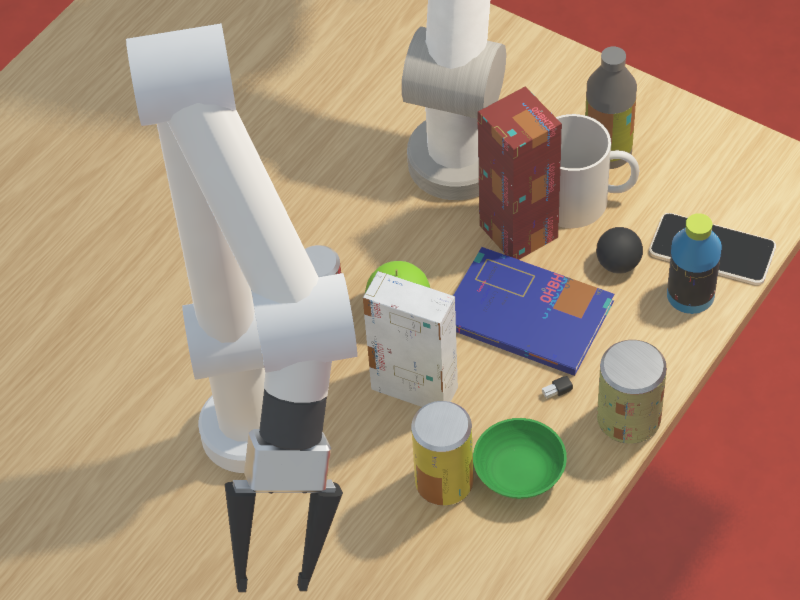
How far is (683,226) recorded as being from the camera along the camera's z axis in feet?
8.29

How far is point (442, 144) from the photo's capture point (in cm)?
253.3

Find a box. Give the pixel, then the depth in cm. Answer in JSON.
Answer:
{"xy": [519, 173], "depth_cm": 238.4}

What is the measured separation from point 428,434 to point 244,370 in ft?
0.69

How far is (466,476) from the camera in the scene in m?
2.28

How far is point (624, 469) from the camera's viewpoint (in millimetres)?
2332

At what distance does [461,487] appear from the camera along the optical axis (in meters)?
2.29

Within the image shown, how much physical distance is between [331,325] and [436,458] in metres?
0.35

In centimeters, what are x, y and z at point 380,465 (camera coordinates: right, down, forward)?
(-2.2, 19.0, 234.9)

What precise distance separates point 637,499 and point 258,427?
1181mm

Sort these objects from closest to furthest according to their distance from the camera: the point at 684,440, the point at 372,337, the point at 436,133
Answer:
the point at 372,337 < the point at 436,133 < the point at 684,440

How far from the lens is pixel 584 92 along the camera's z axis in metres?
2.68

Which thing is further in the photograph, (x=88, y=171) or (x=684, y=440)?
(x=684, y=440)

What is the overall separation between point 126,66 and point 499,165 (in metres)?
0.61

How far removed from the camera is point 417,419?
2.24 meters

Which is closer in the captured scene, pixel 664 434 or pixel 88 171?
pixel 664 434

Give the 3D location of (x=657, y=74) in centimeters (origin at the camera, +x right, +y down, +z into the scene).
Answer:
(49.0, -42.9, 390.5)

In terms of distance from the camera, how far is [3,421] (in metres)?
2.41
